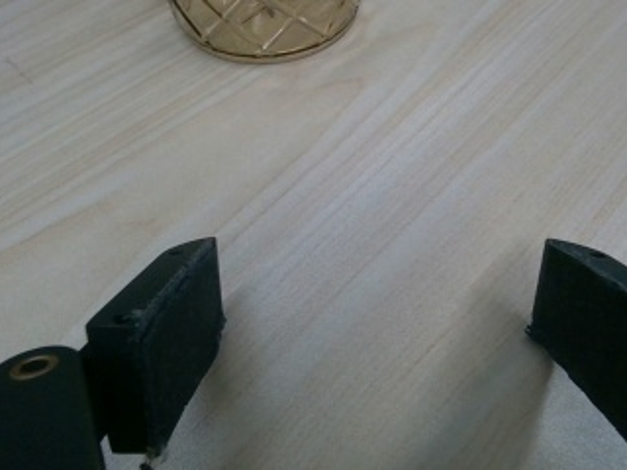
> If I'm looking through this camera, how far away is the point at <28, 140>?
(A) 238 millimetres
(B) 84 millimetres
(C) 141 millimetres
(C)
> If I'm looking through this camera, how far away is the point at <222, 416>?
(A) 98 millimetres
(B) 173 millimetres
(A)
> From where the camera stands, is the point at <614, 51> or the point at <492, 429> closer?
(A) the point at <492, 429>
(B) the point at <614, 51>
(A)
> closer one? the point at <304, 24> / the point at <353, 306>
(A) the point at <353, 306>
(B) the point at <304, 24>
(A)
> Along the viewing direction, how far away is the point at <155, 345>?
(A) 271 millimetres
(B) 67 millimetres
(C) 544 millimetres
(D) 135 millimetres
(B)
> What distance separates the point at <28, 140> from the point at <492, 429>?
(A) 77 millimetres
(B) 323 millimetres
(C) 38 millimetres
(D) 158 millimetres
(D)
